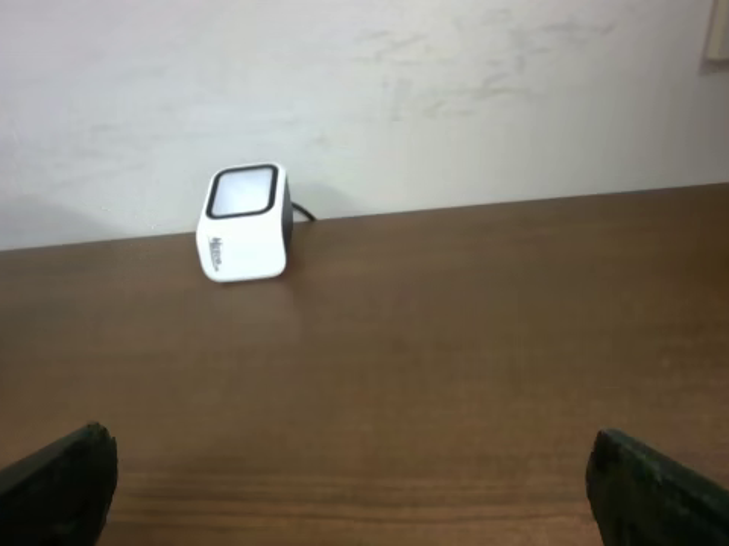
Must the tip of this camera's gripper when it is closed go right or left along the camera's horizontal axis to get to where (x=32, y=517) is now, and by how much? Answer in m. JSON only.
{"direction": "left", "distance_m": 0.045}

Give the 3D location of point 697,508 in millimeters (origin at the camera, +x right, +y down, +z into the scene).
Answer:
(45, 32, 67)

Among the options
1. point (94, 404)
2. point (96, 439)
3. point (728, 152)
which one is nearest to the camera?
point (96, 439)

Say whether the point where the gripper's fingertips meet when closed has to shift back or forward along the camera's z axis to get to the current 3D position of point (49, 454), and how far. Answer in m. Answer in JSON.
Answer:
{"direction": "back", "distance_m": 0.019}

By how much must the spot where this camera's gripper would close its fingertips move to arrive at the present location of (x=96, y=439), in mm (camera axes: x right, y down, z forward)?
(-45, -4, -8)

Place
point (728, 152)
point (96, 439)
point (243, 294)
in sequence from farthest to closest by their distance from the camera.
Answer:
point (728, 152) > point (243, 294) > point (96, 439)

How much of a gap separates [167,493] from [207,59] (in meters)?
0.460

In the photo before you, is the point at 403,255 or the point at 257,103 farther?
the point at 257,103

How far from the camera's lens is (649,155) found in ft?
1.918

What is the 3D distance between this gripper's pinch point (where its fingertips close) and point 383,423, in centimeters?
23.8

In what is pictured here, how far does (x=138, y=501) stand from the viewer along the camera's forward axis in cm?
29.0

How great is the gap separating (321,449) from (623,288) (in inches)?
11.43

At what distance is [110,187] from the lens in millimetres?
630

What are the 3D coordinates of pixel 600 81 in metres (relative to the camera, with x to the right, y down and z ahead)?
(0.260, -0.212, 0.547)

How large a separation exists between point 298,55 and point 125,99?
0.710 ft

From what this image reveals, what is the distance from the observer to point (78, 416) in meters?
0.361

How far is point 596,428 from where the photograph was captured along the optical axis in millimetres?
302

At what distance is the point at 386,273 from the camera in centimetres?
49.4

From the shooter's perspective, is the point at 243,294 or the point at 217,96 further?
the point at 217,96

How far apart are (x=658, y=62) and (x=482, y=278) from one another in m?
0.318

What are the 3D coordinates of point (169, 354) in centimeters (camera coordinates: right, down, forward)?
(-16.7, 6.9, 41.5)

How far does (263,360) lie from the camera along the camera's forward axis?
0.395 meters

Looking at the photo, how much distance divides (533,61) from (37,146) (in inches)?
23.89

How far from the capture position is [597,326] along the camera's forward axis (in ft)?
1.267

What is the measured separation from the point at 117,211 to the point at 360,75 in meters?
0.366

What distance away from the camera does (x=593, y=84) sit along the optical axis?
54.8 centimetres

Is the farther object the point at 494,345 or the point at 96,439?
the point at 494,345
